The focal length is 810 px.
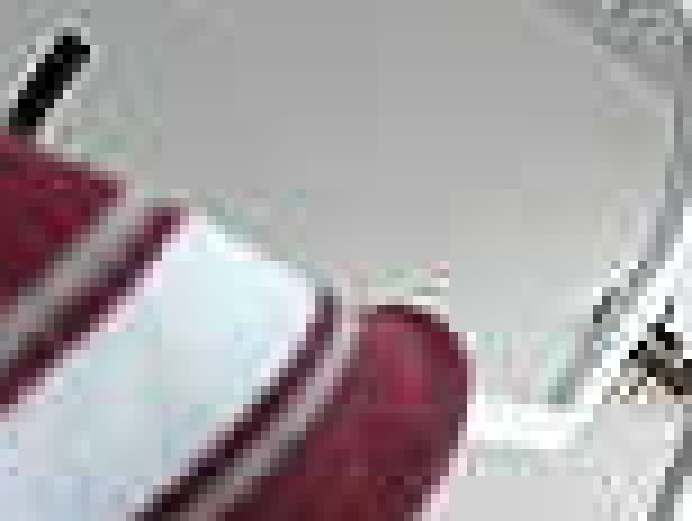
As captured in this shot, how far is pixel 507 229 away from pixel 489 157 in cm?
3.6

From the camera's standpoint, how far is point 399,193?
1.196 feet

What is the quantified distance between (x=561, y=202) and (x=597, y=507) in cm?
13.9

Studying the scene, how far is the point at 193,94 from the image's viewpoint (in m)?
0.33

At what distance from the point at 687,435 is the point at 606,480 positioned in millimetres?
50

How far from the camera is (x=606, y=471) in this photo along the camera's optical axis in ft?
1.17

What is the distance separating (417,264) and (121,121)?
5.40 inches

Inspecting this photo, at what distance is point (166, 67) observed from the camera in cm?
33.2

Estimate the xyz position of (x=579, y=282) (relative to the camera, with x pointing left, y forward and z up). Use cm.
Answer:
(-10.2, 39.0, -1.1)

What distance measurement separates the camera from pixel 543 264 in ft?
1.26

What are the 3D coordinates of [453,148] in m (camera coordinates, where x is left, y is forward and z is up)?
(-0.046, 0.387, 0.050)

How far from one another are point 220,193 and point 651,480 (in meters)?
0.22

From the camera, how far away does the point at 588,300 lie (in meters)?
0.39

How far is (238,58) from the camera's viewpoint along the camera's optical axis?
1.149ft

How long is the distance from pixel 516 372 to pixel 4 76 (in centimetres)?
24.1

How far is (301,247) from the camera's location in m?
0.33

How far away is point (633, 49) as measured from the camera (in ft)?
1.47

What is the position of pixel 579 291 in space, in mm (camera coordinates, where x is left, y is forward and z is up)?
(-102, 388, -15)
